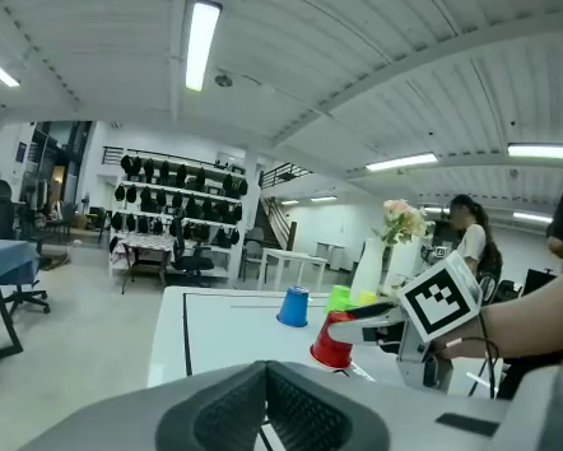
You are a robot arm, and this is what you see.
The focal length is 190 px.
Of point <289, 144> and the held red cup seen at <334, 345>, the shallower in depth is the held red cup seen at <334, 345>.
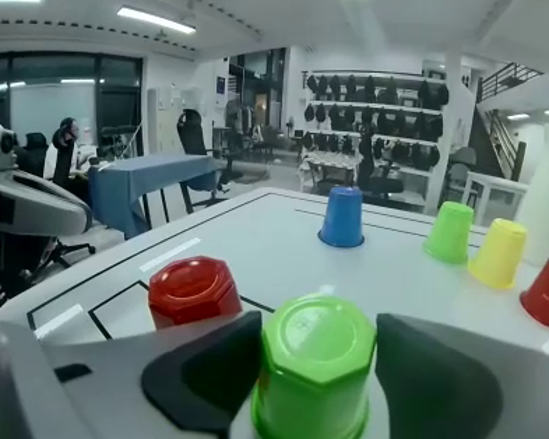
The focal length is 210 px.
Of point <240, 90> and point <310, 130>, the shallower in depth is point <310, 130>.
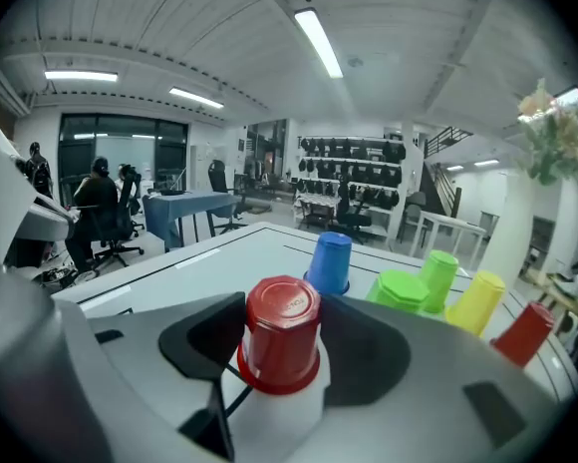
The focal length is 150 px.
Of point <206, 195> and the blue cup seen at <333, 262>, the shallower in depth is the blue cup seen at <333, 262>.
